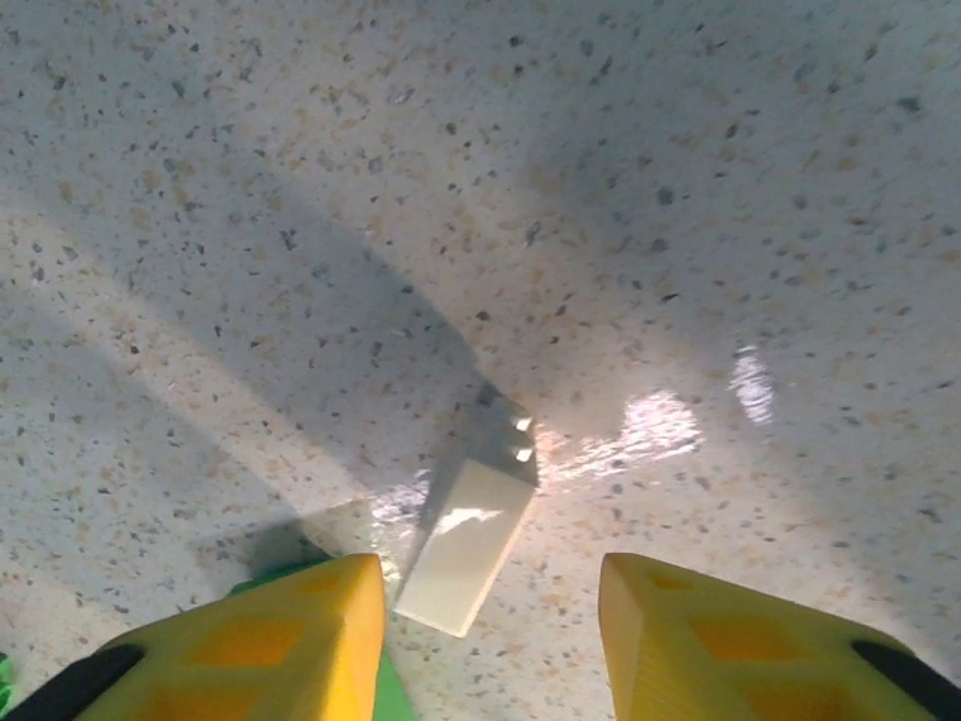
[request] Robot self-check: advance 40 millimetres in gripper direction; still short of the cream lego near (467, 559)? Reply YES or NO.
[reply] NO
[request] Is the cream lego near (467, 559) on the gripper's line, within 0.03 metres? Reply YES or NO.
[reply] YES
